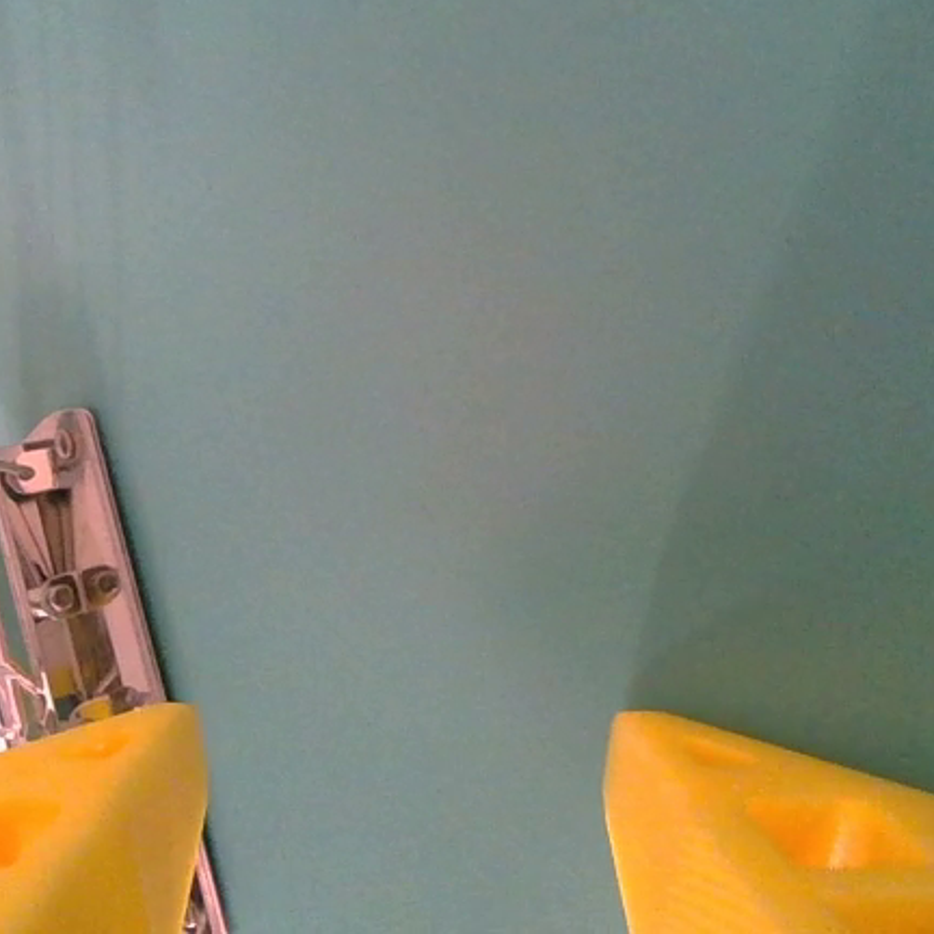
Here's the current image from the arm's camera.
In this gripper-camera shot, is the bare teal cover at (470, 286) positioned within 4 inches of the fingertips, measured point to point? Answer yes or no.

yes

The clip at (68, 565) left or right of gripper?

left

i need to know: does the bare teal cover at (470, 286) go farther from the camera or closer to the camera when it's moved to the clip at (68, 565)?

farther

